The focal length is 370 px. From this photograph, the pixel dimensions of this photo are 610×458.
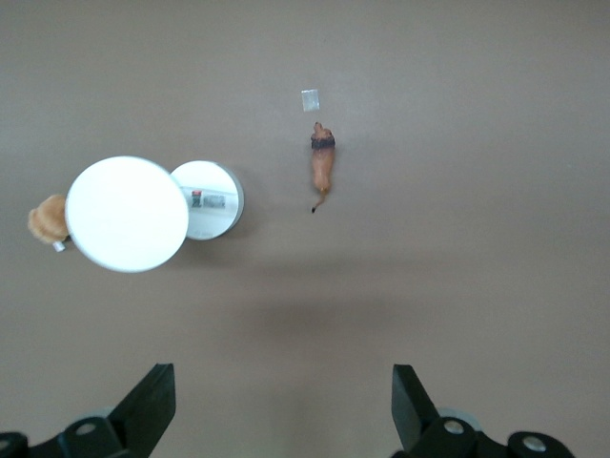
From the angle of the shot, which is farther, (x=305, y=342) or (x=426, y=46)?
(x=305, y=342)

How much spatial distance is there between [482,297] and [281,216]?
1.137 feet

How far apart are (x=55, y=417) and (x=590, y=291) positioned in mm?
938

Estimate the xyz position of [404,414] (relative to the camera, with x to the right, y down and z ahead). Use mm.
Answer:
(34, 64, 130)

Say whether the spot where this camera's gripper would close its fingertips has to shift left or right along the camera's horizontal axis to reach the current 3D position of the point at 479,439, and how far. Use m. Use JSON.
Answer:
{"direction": "right", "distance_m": 0.057}

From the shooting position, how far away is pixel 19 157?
1.931ft

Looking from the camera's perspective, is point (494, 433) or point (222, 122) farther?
point (494, 433)

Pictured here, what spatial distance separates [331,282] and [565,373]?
41.6 cm

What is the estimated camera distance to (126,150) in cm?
57.8

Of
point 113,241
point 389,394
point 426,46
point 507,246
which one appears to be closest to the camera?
point 113,241

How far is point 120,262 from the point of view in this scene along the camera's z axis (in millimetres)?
377

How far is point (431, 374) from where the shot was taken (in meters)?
0.61

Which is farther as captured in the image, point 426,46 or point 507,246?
point 507,246

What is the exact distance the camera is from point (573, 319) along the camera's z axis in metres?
0.59

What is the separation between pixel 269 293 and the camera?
0.60m

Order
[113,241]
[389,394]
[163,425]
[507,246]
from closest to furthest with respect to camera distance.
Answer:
1. [163,425]
2. [113,241]
3. [507,246]
4. [389,394]

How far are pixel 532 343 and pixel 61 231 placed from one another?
0.77 m

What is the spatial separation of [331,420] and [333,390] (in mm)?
56

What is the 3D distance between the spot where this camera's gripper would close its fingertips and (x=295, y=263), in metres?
0.43

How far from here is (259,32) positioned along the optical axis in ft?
1.77

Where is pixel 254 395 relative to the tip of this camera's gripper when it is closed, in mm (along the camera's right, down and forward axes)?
(-83, 218, 472)

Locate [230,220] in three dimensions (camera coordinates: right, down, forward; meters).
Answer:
(-0.119, -0.019, 0.564)

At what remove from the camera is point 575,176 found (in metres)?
0.55

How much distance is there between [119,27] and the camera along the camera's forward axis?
548mm

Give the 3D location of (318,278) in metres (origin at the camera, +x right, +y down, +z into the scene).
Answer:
(0.017, 0.072, 0.597)

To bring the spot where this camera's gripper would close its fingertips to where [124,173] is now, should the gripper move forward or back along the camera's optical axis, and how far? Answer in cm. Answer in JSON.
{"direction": "forward", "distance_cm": 19.9}

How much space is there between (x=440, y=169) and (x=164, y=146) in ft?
1.40
